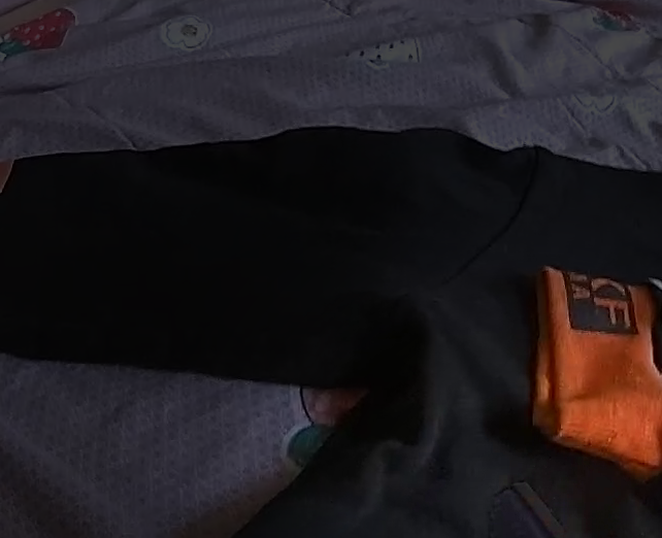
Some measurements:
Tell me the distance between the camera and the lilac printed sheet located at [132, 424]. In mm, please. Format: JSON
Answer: {"estimate_mm": 213}
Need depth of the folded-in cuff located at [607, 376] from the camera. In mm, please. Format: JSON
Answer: {"estimate_mm": 217}
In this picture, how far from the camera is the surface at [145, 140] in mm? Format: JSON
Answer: {"estimate_mm": 334}
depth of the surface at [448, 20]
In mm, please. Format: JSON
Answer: {"estimate_mm": 465}
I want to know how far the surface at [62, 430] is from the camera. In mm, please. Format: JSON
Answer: {"estimate_mm": 209}
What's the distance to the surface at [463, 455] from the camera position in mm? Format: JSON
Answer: {"estimate_mm": 199}
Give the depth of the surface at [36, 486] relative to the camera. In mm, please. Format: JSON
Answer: {"estimate_mm": 186}
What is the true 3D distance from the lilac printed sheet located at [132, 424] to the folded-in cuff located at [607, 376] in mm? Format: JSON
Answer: {"estimate_mm": 175}
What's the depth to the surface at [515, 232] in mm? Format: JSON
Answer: {"estimate_mm": 276}
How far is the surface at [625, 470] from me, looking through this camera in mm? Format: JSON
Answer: {"estimate_mm": 196}
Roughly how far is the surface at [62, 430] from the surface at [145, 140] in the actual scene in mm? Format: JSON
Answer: {"estimate_mm": 180}
